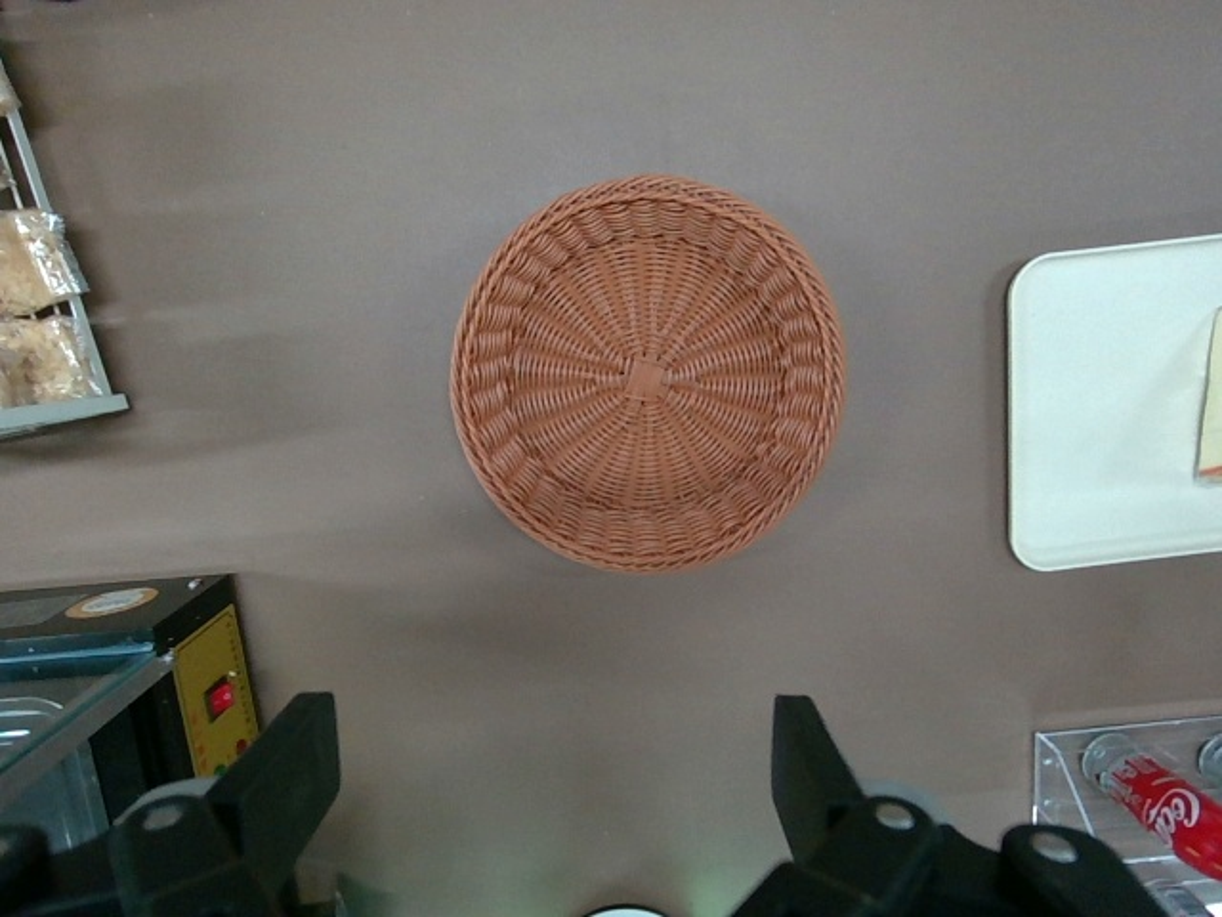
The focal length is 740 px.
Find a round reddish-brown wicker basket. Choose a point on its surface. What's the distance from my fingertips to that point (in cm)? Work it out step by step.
Where the fingertips would meet: pixel (561, 705), depth ~ 16.3 cm
Round reddish-brown wicker basket: pixel (646, 383), depth ~ 59.1 cm
Forward = object depth - fingertip depth = 59.1 - 16.3 = 42.8 cm
Right of the fingertips ~ 3.6 cm
Down from the fingertips ~ -12.0 cm
Distance = sqrt(forward**2 + right**2 + down**2) = sqrt(42.8**2 + 3.6**2 + (-12.0)**2) = 44.6 cm
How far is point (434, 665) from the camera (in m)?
0.65
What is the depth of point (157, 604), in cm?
56.4
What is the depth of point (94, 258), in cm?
57.7
